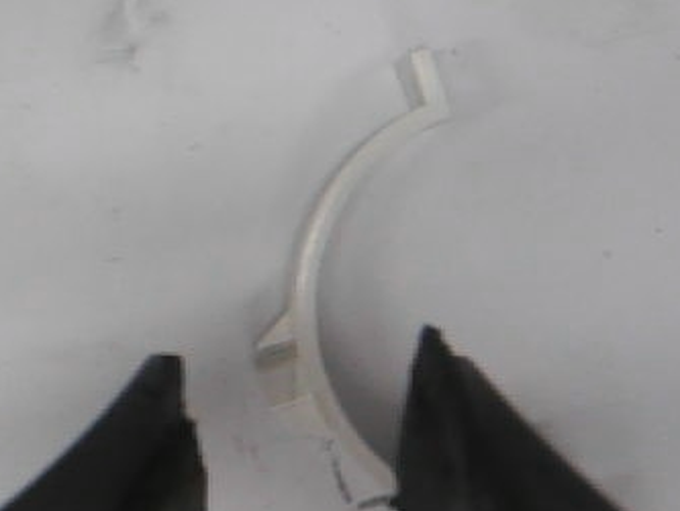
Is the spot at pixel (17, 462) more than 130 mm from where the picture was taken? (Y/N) Y
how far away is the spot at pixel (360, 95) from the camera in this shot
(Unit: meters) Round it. about 0.28 m
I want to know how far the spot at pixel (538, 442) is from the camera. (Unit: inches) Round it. about 4 in
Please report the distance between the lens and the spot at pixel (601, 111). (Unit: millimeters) about 285 mm
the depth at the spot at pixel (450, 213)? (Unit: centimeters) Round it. about 28 cm
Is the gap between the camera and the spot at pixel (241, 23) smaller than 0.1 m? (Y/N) N
